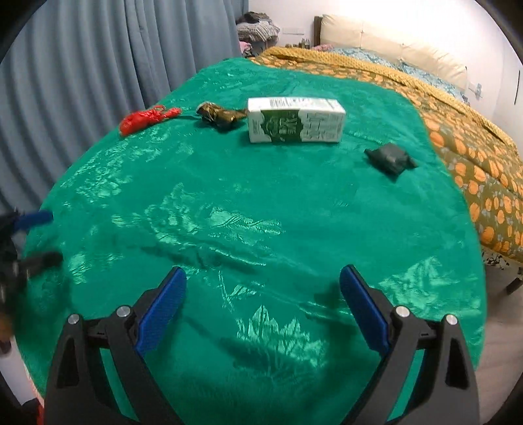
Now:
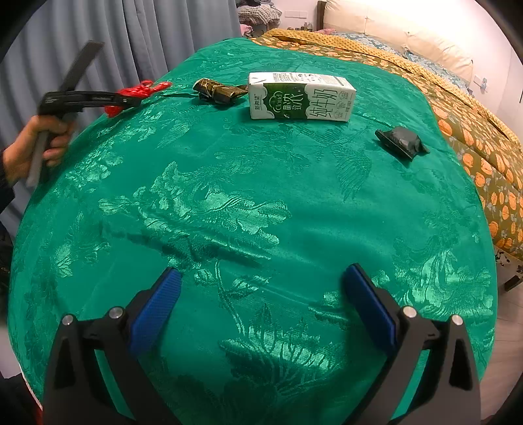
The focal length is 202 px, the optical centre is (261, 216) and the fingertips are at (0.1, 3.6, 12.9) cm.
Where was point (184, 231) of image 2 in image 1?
[192, 243]
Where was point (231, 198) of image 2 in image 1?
[232, 216]
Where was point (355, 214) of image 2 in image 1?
[343, 227]
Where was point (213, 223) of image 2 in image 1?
[217, 237]
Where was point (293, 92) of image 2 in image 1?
[288, 117]
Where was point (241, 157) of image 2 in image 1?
[241, 179]
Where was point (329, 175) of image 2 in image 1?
[320, 193]
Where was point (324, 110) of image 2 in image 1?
[316, 132]
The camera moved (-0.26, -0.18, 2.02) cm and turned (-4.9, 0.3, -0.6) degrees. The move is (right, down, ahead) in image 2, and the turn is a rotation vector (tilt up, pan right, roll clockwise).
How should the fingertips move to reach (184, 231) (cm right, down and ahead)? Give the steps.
Match in image 1: (192, 243)
Lens distortion: small
Without the rotation = (192, 243) rotated by (4.9, -0.3, 0.6) degrees = (191, 225)
Shift in x = 191 - 184 = 7 px, too small to triangulate
Depth ≈ 12.4 cm
Right of the camera ≈ -5.0 cm
Down from the camera ≈ 1.0 cm
From the fingertips = (right, down, depth) - fingertips = (-5.0, 1.0, 12.4) - (0.1, 3.6, 12.9) = (-5.1, -2.6, -0.5) cm
Between the fingers? no
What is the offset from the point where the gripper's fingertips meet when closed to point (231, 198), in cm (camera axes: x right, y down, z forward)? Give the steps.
Match in image 1: (232, 216)
Lens distortion: small
Without the rotation = (232, 216) rotated by (4.9, -0.3, 0.6) degrees = (231, 198)
Shift in x = 231 - 231 = 0 px, too small to triangulate
Depth ≈ 14.1 cm
Right of the camera = (x - centre x) · depth / focal length = (231 - 261) · 14.1 / 202 = -2.1 cm
Down from the camera = (y - centre y) · depth / focal length = (198 - 216) · 14.1 / 202 = -1.3 cm
From the fingertips = (right, down, depth) - fingertips = (-2.1, -1.3, 14.1) - (0.1, 3.6, 12.9) = (-2.2, -4.9, 1.2) cm
Between the fingers? no
